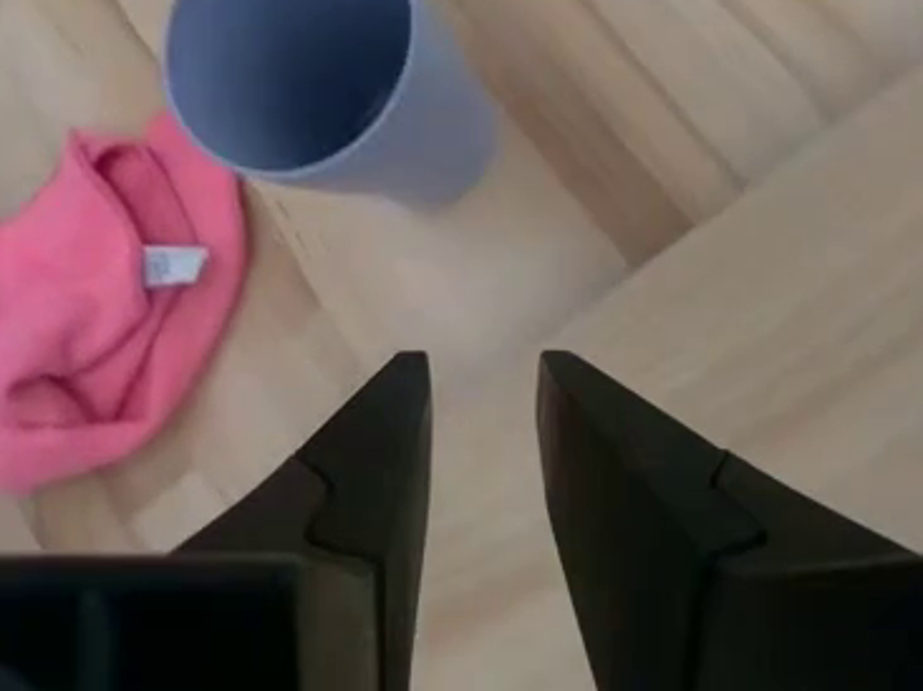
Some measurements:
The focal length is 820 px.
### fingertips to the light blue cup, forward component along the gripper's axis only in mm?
About 212 millimetres along the axis.

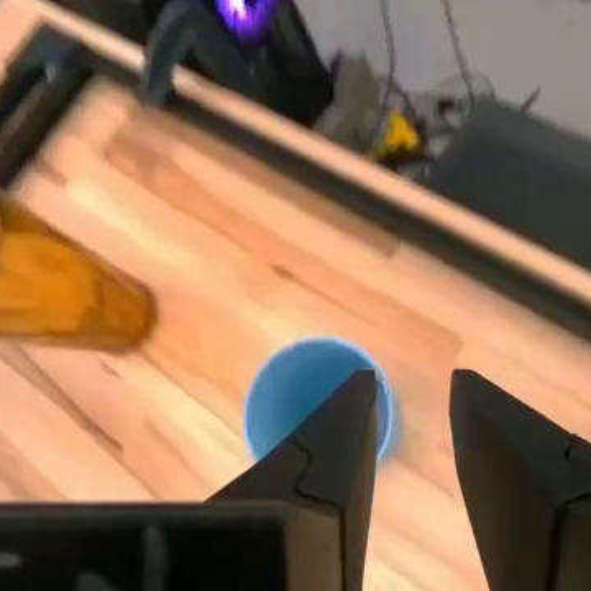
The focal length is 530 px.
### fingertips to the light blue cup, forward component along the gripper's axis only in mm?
About 167 millimetres along the axis.

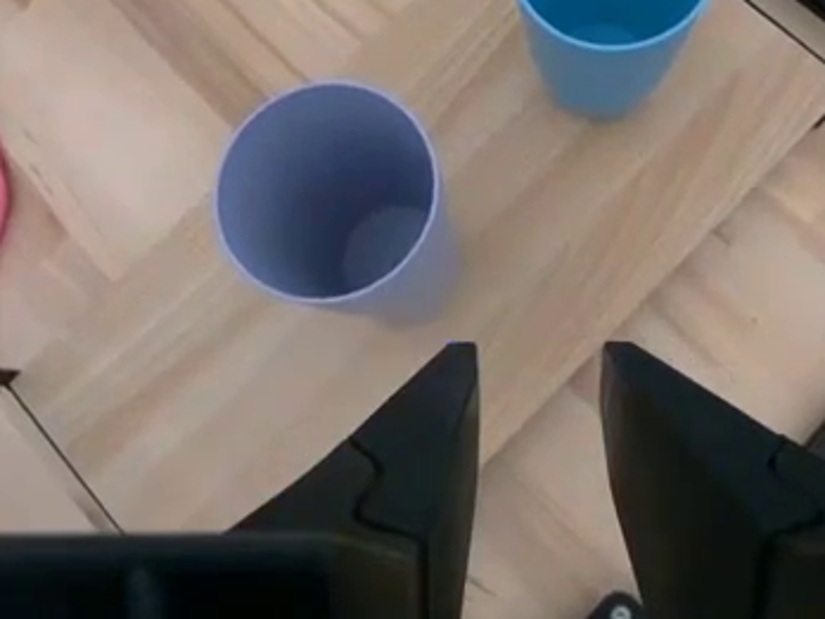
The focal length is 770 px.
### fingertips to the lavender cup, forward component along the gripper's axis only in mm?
About 242 millimetres along the axis.

